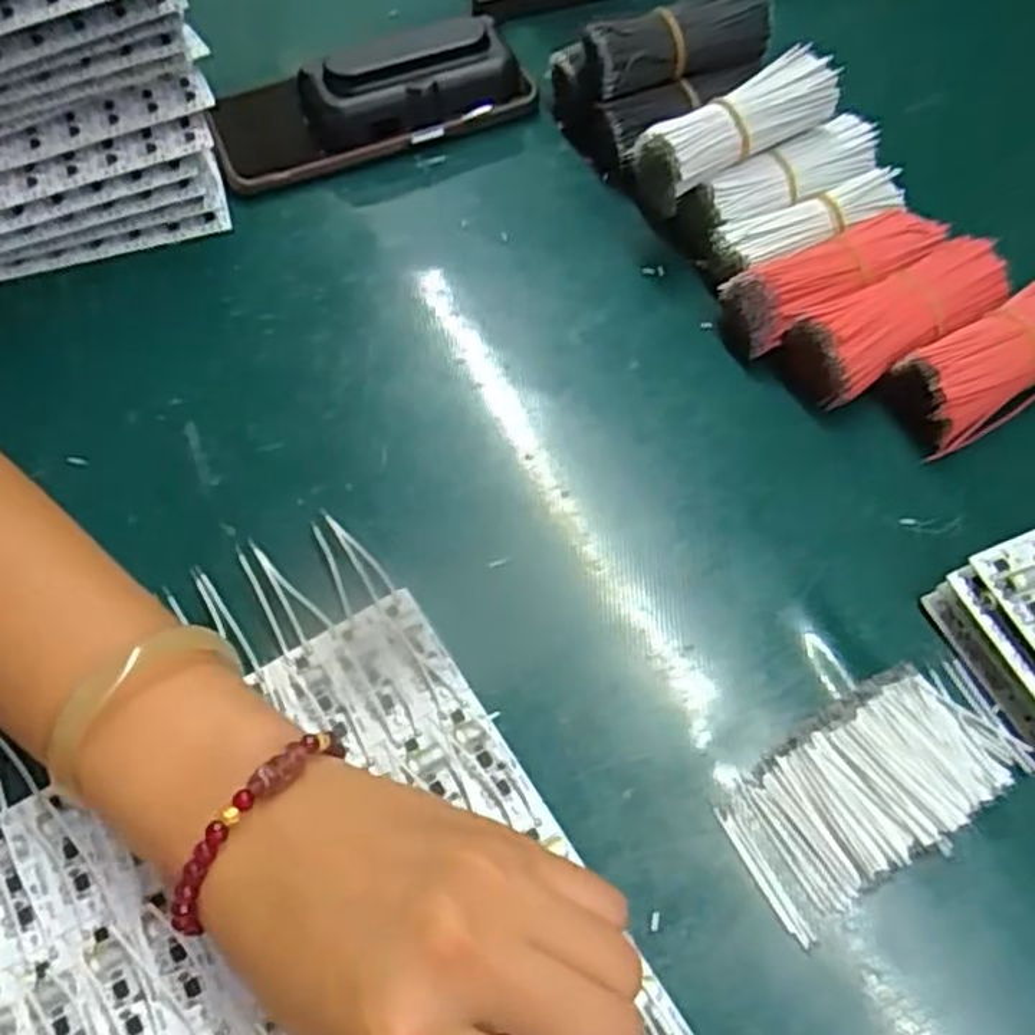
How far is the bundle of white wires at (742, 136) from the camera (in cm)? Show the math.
Edge pixels: (637, 190), (835, 67)
Actual size ≈ 10.3 cm
Size in pixels = √((835 − 637)² + (190 − 67)²) = 233 px
Focal length ≈ 920 px
Distance = focal length × actual size / size in pixels = 920 × 10.3 / 233 = 40.7 cm
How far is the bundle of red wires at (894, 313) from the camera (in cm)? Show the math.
Edge pixels: (791, 381), (995, 249)
Actual size ≈ 9.9 cm
Size in pixels = √((995 − 791)² + (381 − 249)²) = 243 px
Distance = focal length × actual size / size in pixels = 920 × 9.9 / 243 = 37.5 cm
